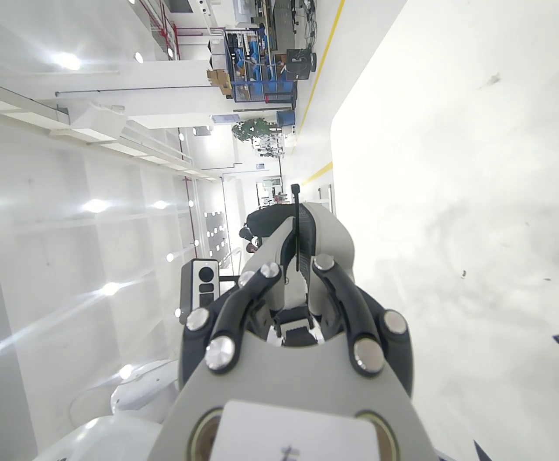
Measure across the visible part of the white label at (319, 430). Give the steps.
True size ≈ 3.5 cm
Endpoints: (218, 430), (374, 430)
Size in the image = 374 − 218 = 156 px
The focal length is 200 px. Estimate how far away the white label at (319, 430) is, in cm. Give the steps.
Distance from the camera = focal length × true size ÷ size in the image = 200 × 3.5 ÷ 156 = 4.5 cm
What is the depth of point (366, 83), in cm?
41.3
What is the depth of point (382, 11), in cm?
135.8
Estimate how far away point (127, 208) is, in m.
4.68
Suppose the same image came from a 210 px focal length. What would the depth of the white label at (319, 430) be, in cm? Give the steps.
Distance from the camera = focal length × true size ÷ size in the image = 210 × 3.5 ÷ 156 = 4.7 cm
